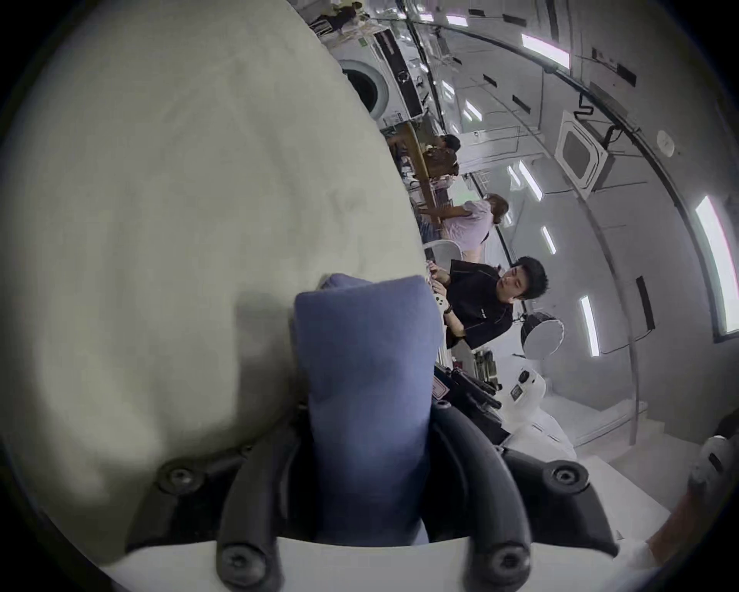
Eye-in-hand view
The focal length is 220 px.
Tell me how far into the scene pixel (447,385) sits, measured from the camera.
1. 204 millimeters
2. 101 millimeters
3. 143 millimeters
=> 1.
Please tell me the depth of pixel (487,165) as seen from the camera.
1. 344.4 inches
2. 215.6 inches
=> 2.
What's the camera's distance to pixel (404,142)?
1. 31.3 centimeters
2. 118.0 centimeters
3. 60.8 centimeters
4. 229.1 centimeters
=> 2.
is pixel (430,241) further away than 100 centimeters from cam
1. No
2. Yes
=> 2.
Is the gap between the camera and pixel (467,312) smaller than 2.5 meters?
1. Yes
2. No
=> 1.
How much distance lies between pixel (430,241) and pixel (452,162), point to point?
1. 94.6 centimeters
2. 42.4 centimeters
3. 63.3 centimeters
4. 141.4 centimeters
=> 3.
